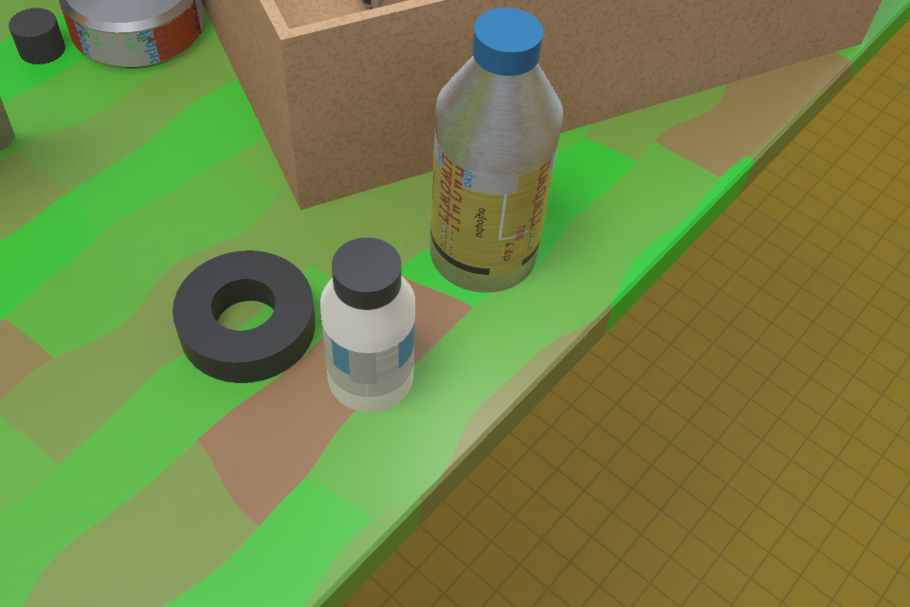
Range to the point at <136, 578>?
Close to 43.1 cm.
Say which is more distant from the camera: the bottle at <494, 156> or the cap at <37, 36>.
That would be the cap.
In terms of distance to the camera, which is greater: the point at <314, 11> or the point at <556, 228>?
The point at <314, 11> is farther.
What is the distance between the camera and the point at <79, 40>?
Roughly 61.1 cm from the viewpoint.
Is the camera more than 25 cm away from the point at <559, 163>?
yes
